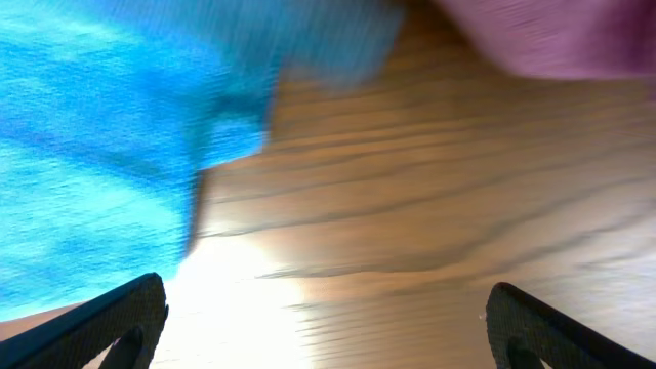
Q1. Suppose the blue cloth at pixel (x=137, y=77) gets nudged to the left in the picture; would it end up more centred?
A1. No

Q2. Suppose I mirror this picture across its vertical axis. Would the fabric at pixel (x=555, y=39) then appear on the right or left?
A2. Left

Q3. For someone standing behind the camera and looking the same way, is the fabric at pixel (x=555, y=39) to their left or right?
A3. Right

